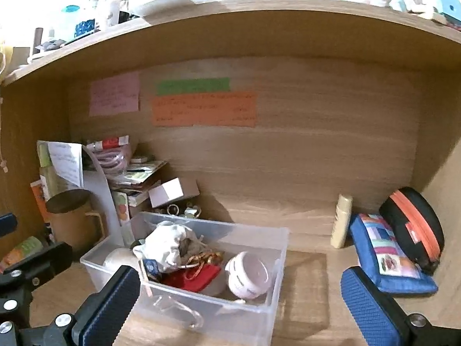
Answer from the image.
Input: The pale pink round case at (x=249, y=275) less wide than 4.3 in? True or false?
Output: true
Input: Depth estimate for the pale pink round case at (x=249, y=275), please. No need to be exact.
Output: 0.27 m
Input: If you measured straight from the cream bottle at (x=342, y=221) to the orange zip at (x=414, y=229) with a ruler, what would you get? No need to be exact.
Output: 0.13 m
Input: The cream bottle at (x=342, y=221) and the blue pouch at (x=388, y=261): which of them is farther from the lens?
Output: the cream bottle
